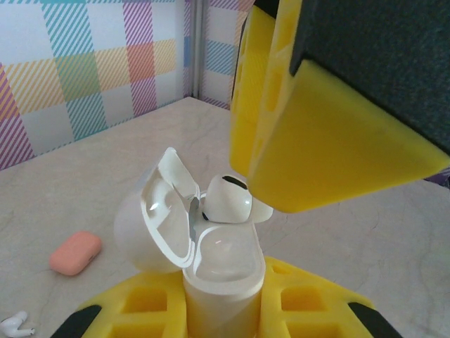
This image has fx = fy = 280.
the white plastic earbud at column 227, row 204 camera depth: 0.083 meters
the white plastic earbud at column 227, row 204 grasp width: 0.015 meters
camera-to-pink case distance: 0.351 meters
